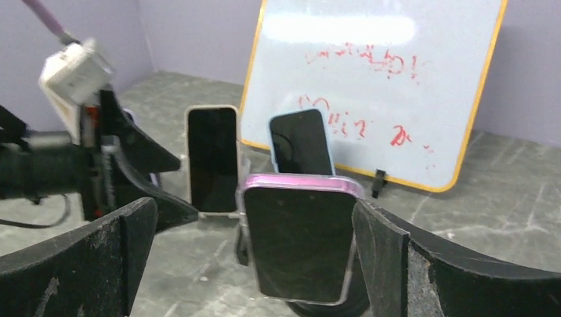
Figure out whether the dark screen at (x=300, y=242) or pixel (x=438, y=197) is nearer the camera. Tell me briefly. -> The dark screen at (x=300, y=242), I think.
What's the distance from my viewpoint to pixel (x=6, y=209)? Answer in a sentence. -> The depth is 531mm.
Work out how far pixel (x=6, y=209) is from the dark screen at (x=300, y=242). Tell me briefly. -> Around 551mm.
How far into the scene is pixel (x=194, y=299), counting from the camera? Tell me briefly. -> Approximately 392mm.
